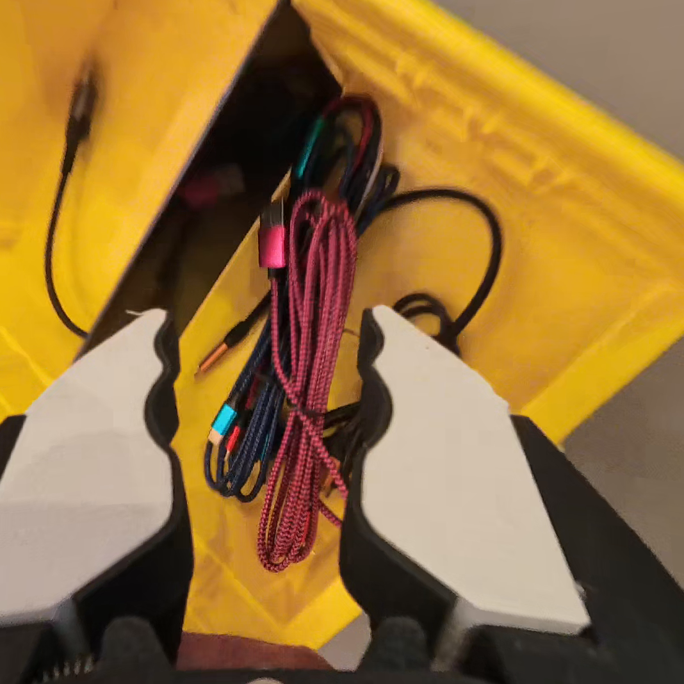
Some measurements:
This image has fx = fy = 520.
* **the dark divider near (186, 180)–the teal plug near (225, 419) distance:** 0.113 m
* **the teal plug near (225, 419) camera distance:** 0.237 m
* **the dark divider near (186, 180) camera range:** 0.173 m
